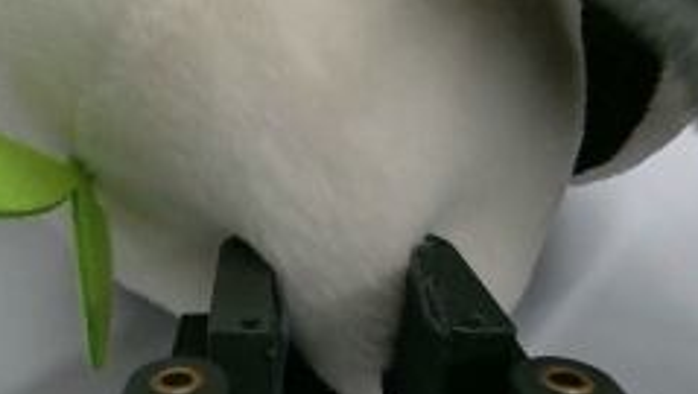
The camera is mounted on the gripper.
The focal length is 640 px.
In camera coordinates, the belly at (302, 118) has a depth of nine centimetres.
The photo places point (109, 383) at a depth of fourteen centimetres.
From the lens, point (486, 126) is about ten centimetres away.
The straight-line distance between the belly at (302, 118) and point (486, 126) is three centimetres.
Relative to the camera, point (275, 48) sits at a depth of eight centimetres.
